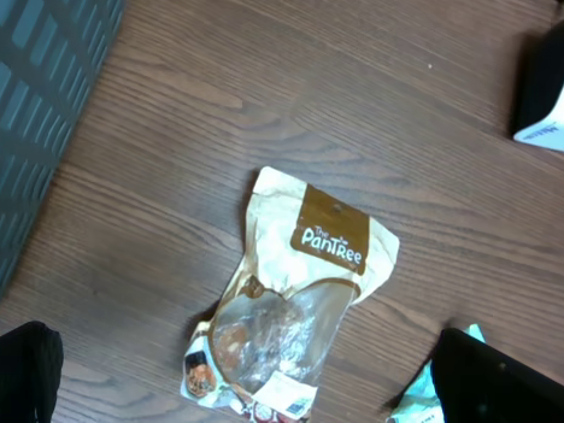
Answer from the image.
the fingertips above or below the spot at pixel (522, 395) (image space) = above
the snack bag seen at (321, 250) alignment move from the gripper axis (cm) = right 6.6 / down 10.6
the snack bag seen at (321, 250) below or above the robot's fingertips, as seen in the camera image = above
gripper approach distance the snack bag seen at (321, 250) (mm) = 211
